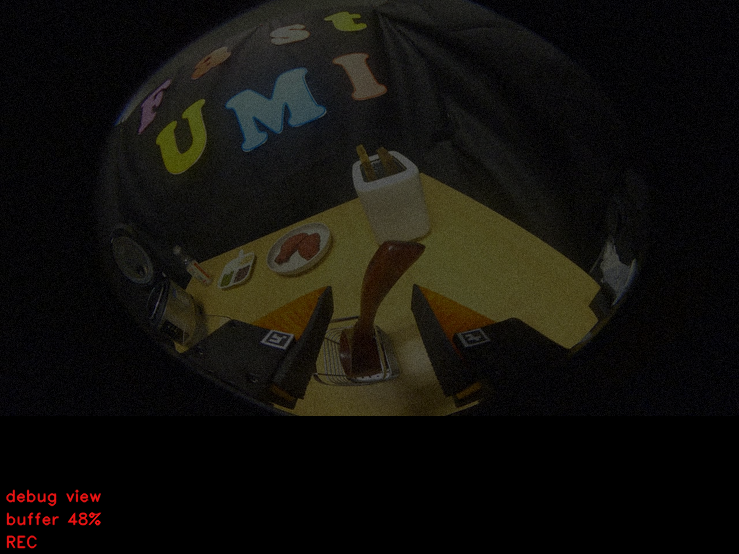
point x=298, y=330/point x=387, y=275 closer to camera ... point x=298, y=330
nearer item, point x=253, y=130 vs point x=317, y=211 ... point x=253, y=130
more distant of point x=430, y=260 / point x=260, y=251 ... point x=260, y=251
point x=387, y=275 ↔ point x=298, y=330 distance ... 7.1 cm
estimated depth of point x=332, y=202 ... 81.1 cm
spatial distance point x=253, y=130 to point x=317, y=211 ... 49.8 cm
